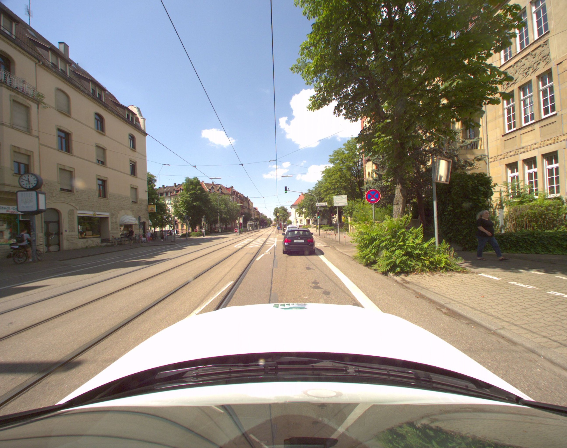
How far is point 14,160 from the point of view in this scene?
14037 millimetres

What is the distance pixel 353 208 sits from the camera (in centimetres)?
2305

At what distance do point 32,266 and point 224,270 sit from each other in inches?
486

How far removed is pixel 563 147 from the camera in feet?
33.0

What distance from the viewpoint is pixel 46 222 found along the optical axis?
17.1 m

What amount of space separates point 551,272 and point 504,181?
9077mm

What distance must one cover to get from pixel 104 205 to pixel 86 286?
21577mm

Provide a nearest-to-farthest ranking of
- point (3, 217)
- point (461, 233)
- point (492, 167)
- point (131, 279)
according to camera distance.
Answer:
1. point (131, 279)
2. point (461, 233)
3. point (492, 167)
4. point (3, 217)

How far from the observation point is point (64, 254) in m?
16.2

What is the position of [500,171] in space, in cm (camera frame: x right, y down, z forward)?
(1299, -306, 1291)

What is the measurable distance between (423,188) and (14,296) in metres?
15.4

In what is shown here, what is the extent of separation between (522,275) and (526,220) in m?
8.40

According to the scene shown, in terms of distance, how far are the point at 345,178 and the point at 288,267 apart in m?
35.9

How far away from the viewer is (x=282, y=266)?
7993 mm

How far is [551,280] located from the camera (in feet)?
15.1

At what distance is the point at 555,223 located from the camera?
10.1 metres

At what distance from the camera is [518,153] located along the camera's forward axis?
11901 millimetres

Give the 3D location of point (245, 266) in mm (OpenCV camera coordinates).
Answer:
(-1590, 1642, 7967)

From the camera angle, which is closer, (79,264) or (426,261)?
(426,261)

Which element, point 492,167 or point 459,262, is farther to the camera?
point 492,167

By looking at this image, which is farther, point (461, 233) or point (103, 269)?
point (103, 269)

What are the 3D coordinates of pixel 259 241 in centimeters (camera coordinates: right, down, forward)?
(-272, 183, 2086)

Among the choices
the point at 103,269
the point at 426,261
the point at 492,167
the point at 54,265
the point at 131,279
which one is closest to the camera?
the point at 426,261
